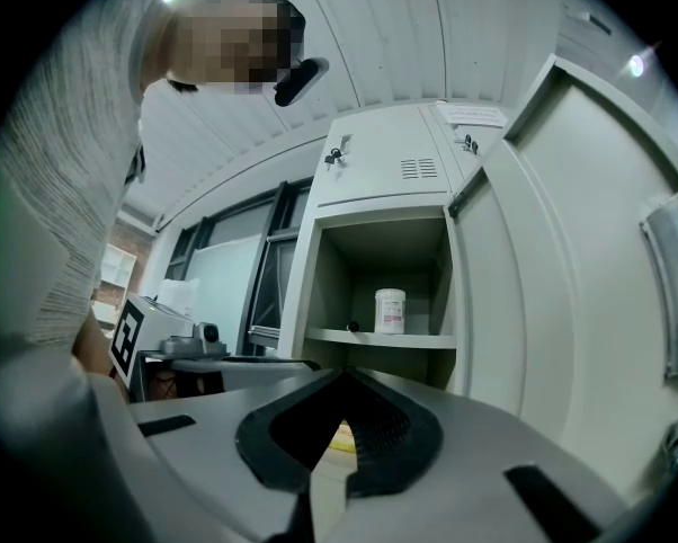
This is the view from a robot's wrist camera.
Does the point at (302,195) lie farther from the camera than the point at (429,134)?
yes
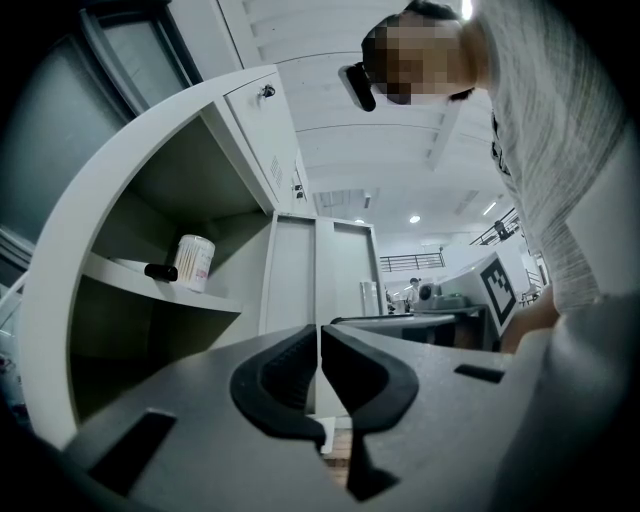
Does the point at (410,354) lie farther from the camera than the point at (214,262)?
no
